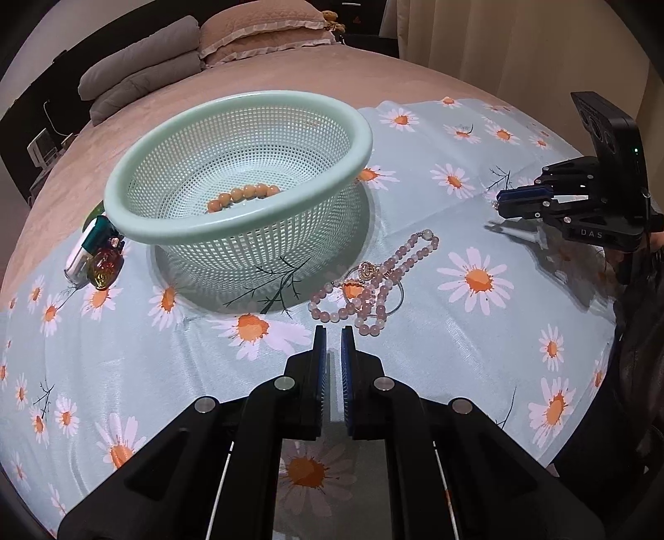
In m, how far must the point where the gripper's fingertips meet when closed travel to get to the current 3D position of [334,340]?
0.027

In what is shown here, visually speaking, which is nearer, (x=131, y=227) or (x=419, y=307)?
(x=131, y=227)

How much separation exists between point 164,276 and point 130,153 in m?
0.116

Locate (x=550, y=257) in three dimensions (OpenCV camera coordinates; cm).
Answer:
(22.5, -1.3, 19.0)

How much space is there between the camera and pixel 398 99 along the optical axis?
384mm

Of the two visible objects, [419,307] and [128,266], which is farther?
[128,266]

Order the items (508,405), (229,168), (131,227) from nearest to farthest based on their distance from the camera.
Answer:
(131,227) → (508,405) → (229,168)

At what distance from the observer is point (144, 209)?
0.168 meters

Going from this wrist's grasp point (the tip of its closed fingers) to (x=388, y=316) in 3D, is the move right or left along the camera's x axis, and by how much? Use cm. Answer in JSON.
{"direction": "right", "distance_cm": 3.9}

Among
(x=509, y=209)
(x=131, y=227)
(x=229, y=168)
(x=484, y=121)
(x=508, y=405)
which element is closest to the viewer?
(x=131, y=227)

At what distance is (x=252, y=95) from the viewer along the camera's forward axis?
0.701 ft

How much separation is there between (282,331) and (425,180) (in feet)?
0.686

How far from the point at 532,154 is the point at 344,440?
471mm

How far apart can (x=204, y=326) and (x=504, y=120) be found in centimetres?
58.5

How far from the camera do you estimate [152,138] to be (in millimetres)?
173

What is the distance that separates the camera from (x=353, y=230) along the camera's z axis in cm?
20.8

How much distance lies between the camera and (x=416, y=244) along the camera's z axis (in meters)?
0.202

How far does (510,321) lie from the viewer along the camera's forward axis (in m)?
0.158

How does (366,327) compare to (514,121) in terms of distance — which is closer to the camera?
(366,327)

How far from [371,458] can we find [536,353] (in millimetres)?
146

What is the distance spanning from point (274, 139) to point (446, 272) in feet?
0.724

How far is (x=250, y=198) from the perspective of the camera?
223mm

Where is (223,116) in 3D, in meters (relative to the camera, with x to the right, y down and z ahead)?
(-0.115, -0.165, 0.219)

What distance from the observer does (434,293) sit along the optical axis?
17.6 centimetres

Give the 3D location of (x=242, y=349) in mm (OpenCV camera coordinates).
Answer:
(-57, 50, 152)

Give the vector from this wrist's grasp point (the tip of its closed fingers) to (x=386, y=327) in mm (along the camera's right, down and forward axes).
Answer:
(37, 2, 31)

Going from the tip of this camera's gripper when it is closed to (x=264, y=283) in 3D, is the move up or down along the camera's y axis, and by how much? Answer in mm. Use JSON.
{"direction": "up", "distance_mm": 26}
